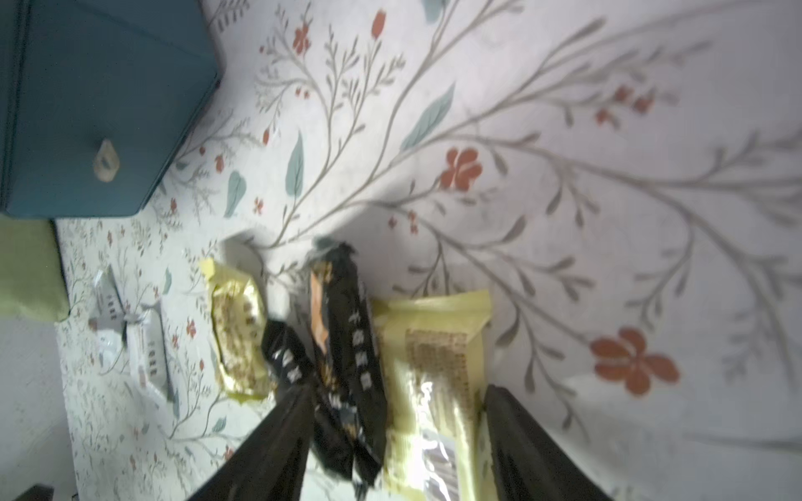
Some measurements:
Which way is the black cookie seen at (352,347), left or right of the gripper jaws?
Left

